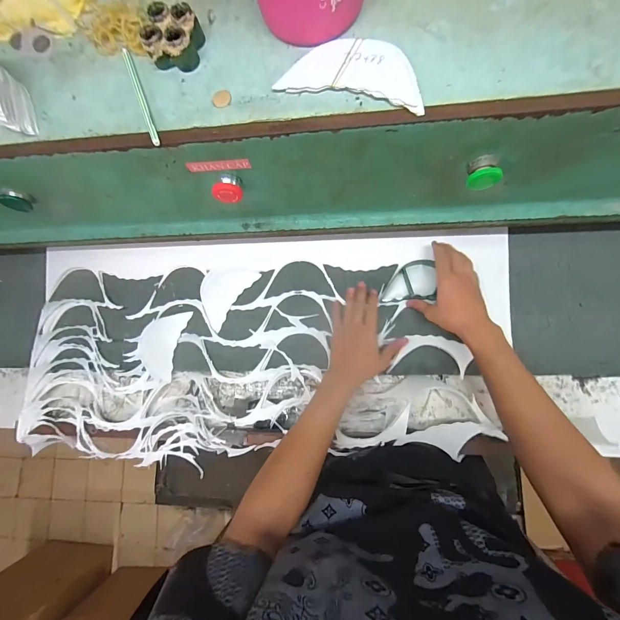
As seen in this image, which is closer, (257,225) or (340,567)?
(340,567)

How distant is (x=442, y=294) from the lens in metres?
0.491

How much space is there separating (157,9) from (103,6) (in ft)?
0.244

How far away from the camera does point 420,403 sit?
559 mm

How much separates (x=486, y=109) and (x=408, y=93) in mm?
78

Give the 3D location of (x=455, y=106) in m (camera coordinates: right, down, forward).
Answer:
(0.146, -0.205, 0.310)

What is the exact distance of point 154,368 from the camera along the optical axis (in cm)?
60.7

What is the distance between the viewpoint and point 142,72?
359 millimetres

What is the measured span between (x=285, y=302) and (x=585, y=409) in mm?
557

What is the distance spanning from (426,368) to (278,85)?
0.472 m

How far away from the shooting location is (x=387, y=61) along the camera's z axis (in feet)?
1.054

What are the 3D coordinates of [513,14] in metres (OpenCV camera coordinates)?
(0.213, -0.309, 0.323)

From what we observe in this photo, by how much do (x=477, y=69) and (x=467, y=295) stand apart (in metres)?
0.283

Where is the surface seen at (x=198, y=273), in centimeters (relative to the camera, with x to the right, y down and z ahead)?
(-22.3, -7.2, 61.9)

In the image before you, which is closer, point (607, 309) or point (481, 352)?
point (481, 352)

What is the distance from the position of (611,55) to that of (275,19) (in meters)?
0.336

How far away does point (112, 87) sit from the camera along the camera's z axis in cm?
35.9

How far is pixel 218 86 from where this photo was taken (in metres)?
0.347

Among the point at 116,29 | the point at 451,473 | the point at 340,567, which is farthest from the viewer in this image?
the point at 451,473

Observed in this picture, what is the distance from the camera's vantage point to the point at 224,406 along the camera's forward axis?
0.605 meters

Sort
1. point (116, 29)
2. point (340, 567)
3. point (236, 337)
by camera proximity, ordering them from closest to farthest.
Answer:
point (340, 567)
point (116, 29)
point (236, 337)

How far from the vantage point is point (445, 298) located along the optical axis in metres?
0.488

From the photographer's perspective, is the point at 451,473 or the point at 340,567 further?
the point at 451,473
